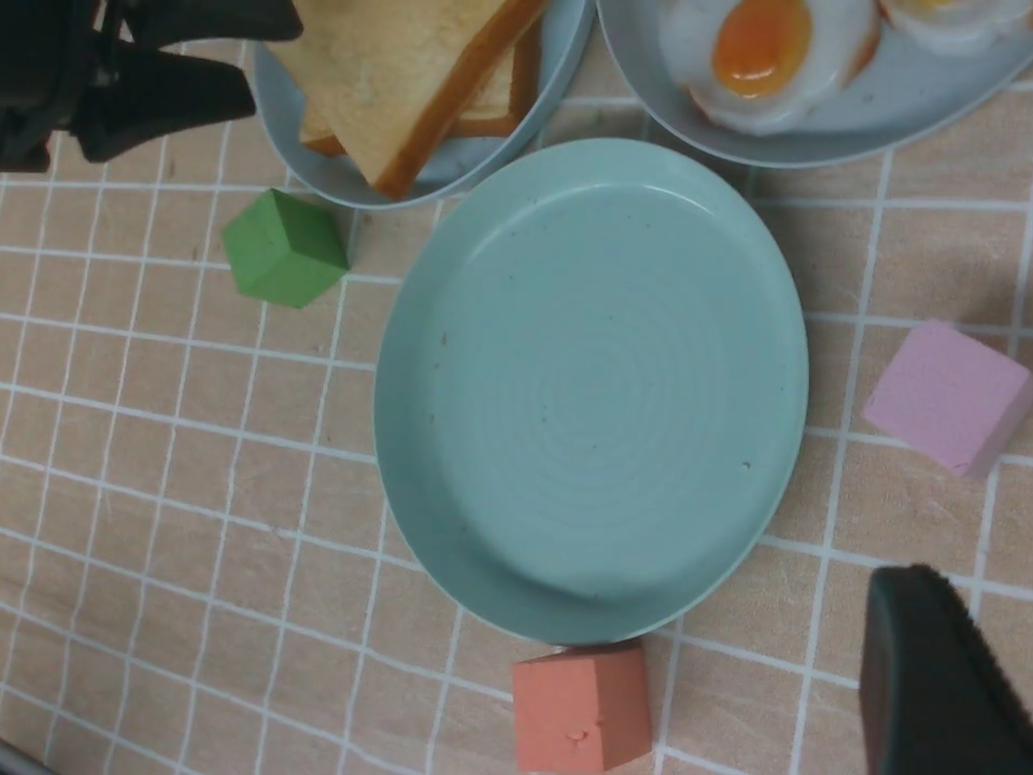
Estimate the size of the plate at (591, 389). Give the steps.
Real span ≈ 18.4 cm
Opposite edges: (555, 643), (627, 141)
Span in the image = √((627 - 555)² + (643 - 141)²) = 507 px
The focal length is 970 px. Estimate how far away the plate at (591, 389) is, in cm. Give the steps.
Depth = focal length · real span / span in the image = 970 · 18.4 / 507 = 35.2 cm
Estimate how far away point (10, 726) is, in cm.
52.5
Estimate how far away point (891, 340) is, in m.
0.32
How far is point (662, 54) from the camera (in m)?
0.37
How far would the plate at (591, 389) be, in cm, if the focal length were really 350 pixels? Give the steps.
Depth = focal length · real span / span in the image = 350 · 18.4 / 507 = 12.7 cm
